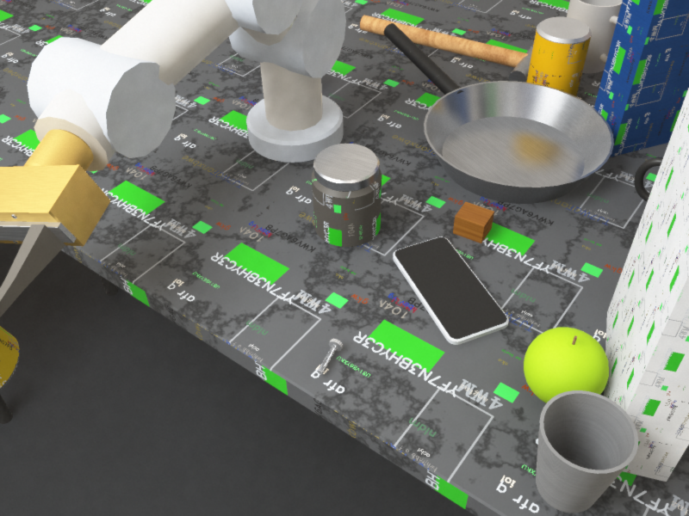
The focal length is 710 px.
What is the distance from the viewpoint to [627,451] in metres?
0.553

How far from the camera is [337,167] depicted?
0.779 metres

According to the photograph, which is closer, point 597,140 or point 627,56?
point 627,56

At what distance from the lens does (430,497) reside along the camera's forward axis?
1.328m

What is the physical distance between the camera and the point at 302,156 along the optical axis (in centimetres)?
93.9

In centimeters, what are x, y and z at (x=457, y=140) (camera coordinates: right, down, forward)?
(15.5, -16.1, 97.3)

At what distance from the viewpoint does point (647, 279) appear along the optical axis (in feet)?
1.905

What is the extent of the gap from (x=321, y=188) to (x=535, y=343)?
0.928 feet

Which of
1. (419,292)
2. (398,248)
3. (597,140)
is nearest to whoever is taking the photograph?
(419,292)

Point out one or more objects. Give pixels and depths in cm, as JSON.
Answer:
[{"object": "can", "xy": [559, 53], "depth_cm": 96.6}, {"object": "pan", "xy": [510, 134], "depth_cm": 98.1}]

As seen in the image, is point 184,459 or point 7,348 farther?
point 184,459

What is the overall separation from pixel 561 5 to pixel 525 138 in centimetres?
43.7

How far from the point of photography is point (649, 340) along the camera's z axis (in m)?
0.530

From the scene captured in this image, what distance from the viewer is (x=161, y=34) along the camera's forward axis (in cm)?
71.8

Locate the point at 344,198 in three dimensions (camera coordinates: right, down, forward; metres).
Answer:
(0.000, -0.065, 0.772)

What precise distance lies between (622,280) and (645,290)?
12.0 cm

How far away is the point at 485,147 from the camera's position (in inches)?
37.80

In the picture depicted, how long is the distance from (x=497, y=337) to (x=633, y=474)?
181mm
